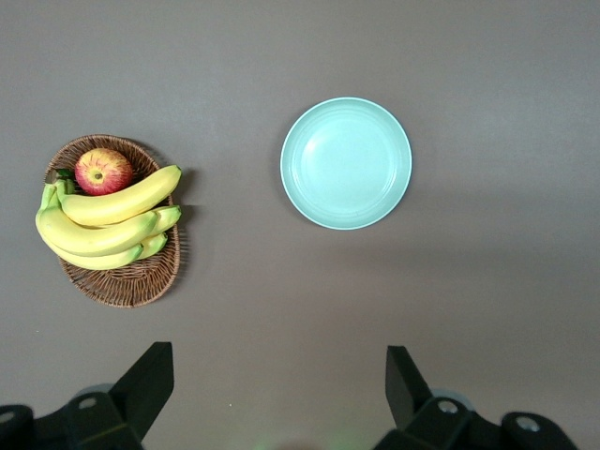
**Estimate the distance between the camera and the spot at pixel (214, 219). [mm] Leave out the unit.**
598

**Between the spot at pixel (359, 350) and the spot at pixel (559, 325), how far is it, in mm? Leave out the unit.**
347

**The spot at pixel (425, 227) is how far from the camera, in mm? Leave out the unit.**
592

**distance the spot at pixel (425, 227) and the spot at pixel (334, 397)
[mm] Leave out the unit.**
352

**What's the z-distance of the spot at pixel (559, 325) from the camera, in mm? Leave out the unit.**
623

